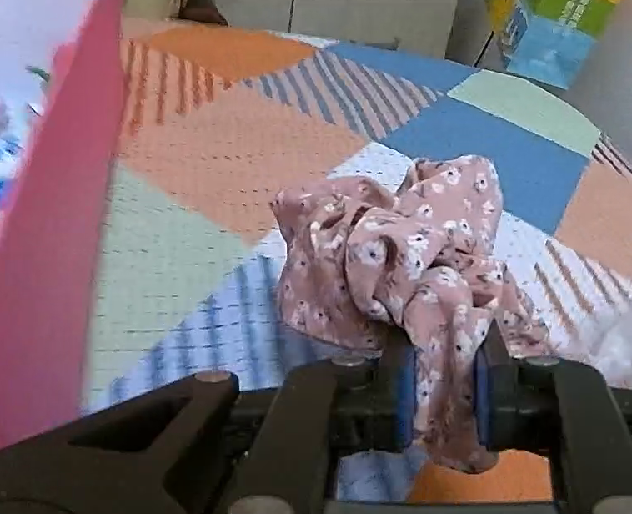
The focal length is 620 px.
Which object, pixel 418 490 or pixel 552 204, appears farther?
pixel 552 204

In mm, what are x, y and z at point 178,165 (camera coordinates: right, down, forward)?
(-79, -50, 343)

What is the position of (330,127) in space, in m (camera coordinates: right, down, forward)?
(0.008, -0.083, 0.394)

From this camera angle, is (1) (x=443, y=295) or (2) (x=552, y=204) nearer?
(1) (x=443, y=295)

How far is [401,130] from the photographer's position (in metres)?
0.40

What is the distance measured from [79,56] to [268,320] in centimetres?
13.3

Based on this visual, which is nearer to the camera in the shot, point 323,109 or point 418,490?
point 418,490

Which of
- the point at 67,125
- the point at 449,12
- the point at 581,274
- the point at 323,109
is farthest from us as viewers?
the point at 449,12

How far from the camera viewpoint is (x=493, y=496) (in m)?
0.21

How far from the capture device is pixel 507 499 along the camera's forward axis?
212mm

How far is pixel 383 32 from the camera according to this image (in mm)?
1129

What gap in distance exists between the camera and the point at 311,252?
14.8cm

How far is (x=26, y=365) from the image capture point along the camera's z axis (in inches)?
5.81

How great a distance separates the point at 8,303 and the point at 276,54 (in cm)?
39.9

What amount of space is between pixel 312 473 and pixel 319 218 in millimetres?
87

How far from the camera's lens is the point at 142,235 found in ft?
0.99

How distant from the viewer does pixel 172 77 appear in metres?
0.43

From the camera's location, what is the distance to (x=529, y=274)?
0.31 m

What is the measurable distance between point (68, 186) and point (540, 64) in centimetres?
71.9

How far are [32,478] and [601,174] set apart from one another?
41.9 centimetres

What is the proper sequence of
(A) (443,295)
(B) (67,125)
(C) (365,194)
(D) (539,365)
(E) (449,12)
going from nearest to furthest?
(D) (539,365)
(A) (443,295)
(C) (365,194)
(B) (67,125)
(E) (449,12)

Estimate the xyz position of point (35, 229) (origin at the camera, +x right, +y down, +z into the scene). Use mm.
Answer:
(-79, -6, 161)

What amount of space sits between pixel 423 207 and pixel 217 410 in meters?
0.08
